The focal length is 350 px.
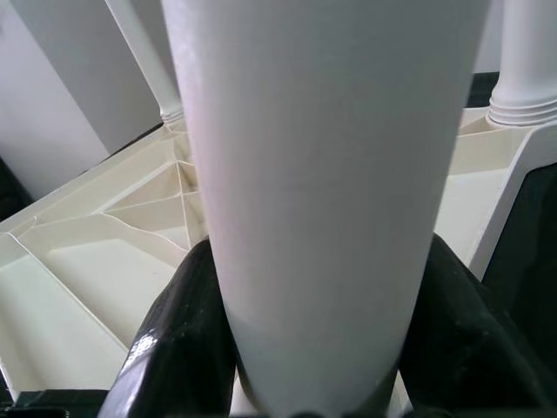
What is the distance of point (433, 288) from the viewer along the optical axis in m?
0.061

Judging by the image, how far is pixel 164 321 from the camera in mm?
58

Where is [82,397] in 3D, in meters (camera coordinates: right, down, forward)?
(-0.035, 0.034, 0.062)

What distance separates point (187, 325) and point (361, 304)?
28 mm

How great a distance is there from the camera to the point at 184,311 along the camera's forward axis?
0.194ft

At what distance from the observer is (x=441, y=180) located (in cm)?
5.5

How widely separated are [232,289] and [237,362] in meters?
0.018

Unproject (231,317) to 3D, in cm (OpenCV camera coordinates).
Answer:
(-0.9, 2.0, 6.2)

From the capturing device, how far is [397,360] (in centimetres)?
6.5

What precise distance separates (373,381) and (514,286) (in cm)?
16.7

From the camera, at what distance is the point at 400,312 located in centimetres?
5.9

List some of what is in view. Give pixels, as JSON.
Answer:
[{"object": "leg", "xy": [322, 174]}]

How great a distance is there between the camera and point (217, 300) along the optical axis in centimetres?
6.2

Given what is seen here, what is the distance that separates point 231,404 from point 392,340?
34 millimetres

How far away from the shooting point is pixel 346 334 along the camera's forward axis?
5.7cm
